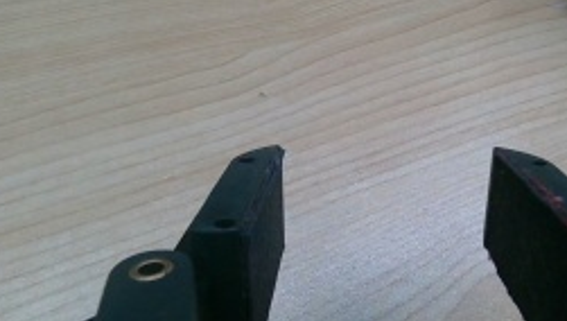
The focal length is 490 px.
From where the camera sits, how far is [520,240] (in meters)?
0.083

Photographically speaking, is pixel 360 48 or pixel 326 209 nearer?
pixel 326 209

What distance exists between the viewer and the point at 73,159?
169 mm

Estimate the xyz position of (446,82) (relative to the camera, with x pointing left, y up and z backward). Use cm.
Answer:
(-6.3, 3.0, -18.4)

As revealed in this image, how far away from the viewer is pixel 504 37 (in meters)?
0.200

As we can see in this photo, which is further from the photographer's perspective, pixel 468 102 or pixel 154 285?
pixel 468 102

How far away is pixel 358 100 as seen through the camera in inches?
7.08

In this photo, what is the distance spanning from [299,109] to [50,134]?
0.085 m

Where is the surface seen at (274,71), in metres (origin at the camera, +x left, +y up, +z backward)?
(0.003, 0.035, -0.193)

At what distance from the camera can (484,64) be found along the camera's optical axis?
190 mm

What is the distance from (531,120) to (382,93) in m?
0.055

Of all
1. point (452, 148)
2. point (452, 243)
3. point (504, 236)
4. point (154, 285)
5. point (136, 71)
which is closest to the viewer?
point (154, 285)

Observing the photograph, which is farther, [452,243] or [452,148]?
[452,148]

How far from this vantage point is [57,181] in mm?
163

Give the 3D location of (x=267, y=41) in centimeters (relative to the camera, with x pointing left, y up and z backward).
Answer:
(0.6, 4.9, -20.5)

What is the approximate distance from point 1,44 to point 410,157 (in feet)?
0.558

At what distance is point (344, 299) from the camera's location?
0.431 ft

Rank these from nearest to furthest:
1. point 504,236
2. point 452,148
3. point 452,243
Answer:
point 504,236 → point 452,243 → point 452,148

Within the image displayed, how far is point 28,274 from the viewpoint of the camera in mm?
143

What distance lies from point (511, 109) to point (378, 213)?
70 mm

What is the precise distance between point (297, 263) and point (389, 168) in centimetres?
4.5

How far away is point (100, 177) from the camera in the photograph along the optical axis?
0.164m
